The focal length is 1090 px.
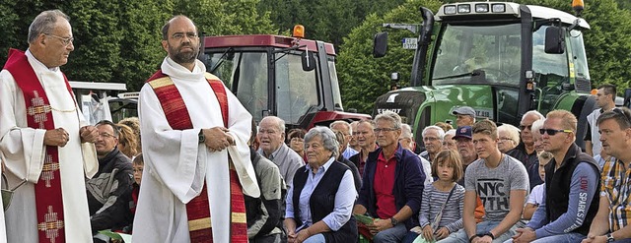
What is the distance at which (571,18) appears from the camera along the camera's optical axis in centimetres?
1461

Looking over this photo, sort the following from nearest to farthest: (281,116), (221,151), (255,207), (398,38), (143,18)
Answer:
1. (221,151)
2. (255,207)
3. (281,116)
4. (143,18)
5. (398,38)

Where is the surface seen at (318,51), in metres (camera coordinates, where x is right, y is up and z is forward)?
(0.05, 1.08, 16.88)

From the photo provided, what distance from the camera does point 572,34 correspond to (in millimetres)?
14539

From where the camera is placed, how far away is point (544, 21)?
45.0ft

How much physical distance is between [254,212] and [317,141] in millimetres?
1315

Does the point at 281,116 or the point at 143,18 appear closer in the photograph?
the point at 281,116

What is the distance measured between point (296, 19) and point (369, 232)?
5995 cm

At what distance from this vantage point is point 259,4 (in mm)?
67438

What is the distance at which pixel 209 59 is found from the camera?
15.7m

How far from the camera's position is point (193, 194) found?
622 cm

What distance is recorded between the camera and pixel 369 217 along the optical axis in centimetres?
895

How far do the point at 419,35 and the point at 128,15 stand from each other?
70.9ft

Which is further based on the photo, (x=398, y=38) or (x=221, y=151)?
(x=398, y=38)

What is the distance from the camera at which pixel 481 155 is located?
8.23m

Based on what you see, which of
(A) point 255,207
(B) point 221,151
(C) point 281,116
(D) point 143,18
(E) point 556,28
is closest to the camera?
(B) point 221,151

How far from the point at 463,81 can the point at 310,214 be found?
223 inches

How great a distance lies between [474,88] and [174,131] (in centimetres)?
806

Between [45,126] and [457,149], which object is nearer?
[45,126]

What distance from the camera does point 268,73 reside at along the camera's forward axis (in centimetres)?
1561

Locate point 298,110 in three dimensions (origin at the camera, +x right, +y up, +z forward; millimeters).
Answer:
(-255, 160, 16125)

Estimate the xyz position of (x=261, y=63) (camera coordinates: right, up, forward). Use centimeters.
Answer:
(-77, 84, 1572)

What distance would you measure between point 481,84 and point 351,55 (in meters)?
36.8
